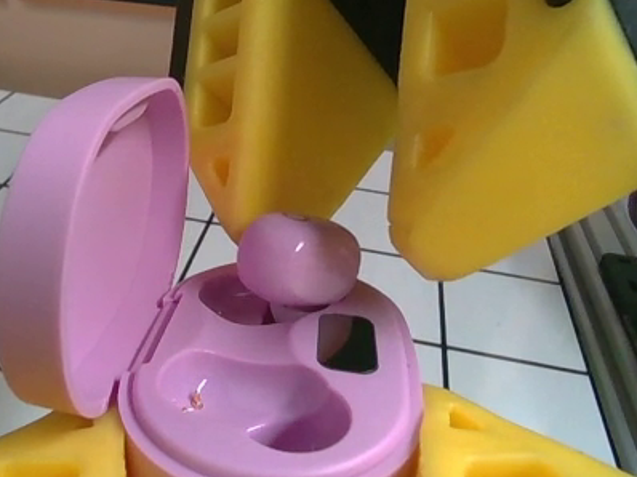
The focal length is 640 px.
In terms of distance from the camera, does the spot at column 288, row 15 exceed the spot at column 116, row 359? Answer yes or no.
Yes.

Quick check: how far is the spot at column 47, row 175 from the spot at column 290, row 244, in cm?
4.1

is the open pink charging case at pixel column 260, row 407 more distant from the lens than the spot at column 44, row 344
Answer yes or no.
Yes.

